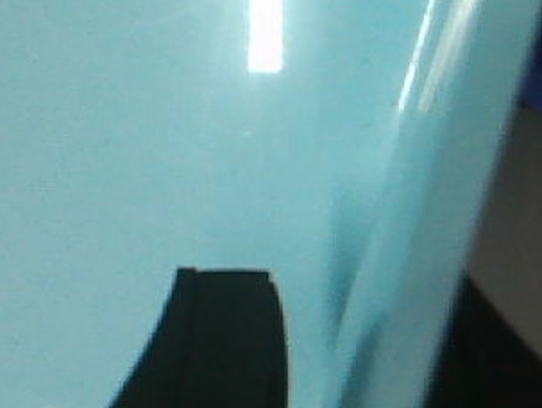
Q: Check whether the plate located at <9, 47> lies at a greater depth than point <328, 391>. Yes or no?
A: Yes
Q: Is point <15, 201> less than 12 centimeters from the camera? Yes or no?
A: No
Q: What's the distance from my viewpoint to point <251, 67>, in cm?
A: 18
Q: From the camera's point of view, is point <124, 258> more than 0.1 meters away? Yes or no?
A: Yes
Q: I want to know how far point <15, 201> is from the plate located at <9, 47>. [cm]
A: 3
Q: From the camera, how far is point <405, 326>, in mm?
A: 96
